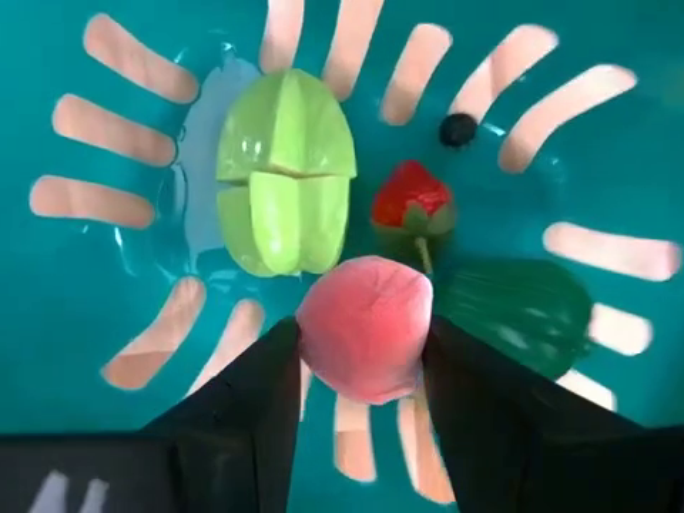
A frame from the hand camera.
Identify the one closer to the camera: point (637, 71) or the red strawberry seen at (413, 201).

point (637, 71)

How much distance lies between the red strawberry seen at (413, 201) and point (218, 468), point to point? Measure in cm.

12.8 centimetres

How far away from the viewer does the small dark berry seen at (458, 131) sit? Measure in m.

0.181 metres

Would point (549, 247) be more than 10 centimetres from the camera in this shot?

yes

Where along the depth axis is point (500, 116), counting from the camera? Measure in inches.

7.0 inches

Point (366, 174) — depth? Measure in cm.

18.7 centimetres

